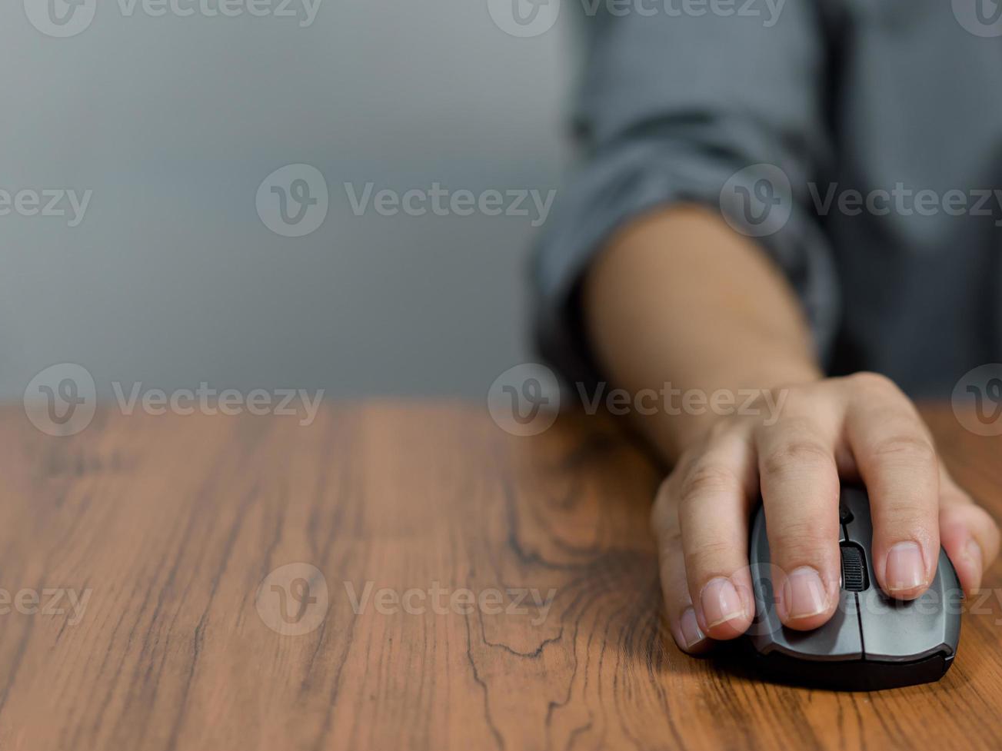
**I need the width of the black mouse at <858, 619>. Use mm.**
Around 63 mm, I'd say.

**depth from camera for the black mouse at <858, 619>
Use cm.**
Looks like 46 cm.

